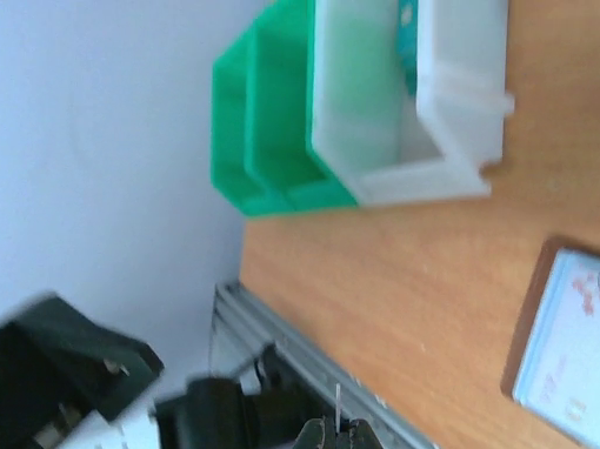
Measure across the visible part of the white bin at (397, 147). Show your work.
Actual size: about 13.6 cm
Edge pixels: (313, 102), (512, 102)
Size in pixels = 512 - 313 = 199 px
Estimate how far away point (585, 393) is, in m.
0.241
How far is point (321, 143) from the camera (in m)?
0.336
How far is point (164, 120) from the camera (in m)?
0.631
